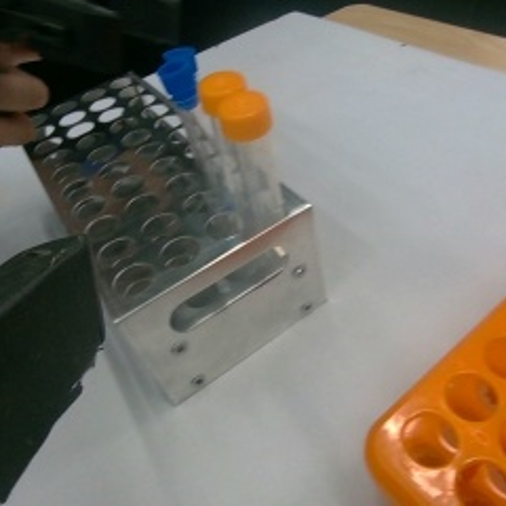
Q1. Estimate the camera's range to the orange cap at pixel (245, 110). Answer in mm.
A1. 177 mm

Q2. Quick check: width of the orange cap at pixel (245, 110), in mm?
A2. 20 mm

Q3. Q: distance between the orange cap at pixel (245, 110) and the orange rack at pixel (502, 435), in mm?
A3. 149 mm

